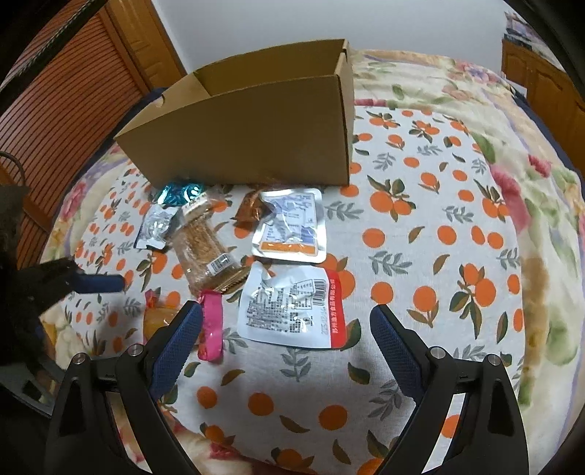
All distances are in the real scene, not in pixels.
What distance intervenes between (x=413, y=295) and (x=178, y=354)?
169 mm

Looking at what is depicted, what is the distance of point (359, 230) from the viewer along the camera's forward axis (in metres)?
0.203

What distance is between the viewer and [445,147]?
0.756ft

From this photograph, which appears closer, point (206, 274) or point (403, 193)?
point (206, 274)

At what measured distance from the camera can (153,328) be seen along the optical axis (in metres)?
0.156

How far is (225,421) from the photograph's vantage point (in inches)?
5.40

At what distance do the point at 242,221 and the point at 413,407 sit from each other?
0.241 metres

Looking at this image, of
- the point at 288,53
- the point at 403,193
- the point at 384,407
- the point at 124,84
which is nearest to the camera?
the point at 384,407

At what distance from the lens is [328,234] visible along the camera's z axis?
0.209 meters

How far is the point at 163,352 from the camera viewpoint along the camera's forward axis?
6.9cm

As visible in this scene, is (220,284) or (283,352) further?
(220,284)

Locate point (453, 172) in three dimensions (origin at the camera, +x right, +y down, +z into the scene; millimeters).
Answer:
(203, -85, 209)

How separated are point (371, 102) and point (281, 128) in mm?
303

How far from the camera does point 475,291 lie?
0.141 m

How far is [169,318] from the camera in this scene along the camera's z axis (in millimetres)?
160

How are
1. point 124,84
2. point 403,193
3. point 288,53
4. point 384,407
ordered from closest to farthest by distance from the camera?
point 384,407, point 403,193, point 288,53, point 124,84

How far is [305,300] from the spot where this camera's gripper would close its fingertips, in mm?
38

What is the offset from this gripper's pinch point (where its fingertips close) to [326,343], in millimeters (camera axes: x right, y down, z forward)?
(28, 36, 20)

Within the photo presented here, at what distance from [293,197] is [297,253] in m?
0.064

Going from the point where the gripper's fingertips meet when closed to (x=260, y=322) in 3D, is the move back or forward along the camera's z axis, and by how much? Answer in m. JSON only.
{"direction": "forward", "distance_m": 0.040}

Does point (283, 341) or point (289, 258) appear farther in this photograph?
point (289, 258)

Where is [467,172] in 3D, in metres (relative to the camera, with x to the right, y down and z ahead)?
(0.227, -0.088, 0.204)

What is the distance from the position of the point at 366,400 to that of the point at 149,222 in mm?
308

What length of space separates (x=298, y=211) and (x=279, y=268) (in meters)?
0.058

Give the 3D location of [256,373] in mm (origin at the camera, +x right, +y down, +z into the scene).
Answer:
(-24, 105, 157)

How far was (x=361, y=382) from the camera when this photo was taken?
0.136m

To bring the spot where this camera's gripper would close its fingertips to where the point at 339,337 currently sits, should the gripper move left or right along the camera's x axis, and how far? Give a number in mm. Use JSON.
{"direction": "right", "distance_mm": 37}
